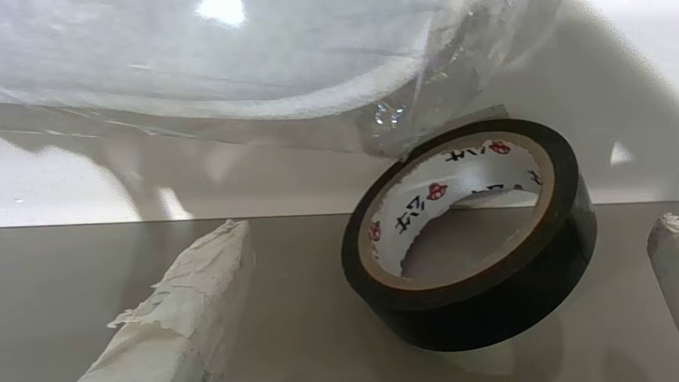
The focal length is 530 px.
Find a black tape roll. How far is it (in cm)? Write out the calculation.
Location: (454, 316)
Edge pixels: (359, 294), (583, 182)
Apparent size = sqrt((583 - 359)^2 + (294 - 182)^2) = 250 px
Physical size ≈ 6.5 cm
Distance = focal length * physical size / apparent size = 530 * 6.5 / 250 = 13.8 cm
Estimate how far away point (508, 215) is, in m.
0.185
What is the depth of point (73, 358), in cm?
15.9
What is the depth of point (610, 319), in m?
0.156
